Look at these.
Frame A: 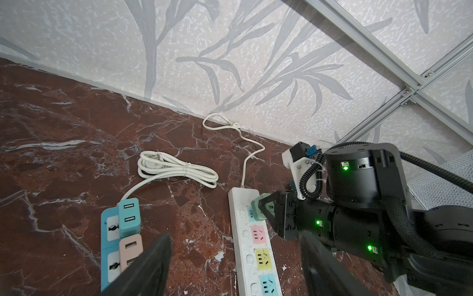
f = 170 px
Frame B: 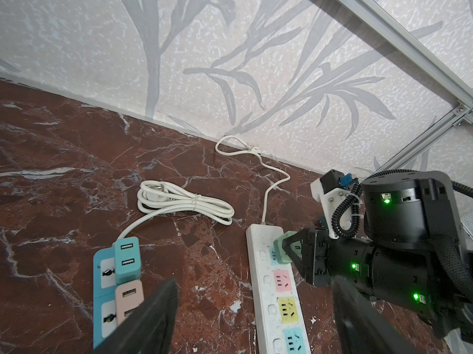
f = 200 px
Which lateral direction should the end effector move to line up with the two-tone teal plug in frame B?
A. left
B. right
A. left
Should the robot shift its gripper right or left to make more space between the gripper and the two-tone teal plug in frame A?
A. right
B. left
A. right
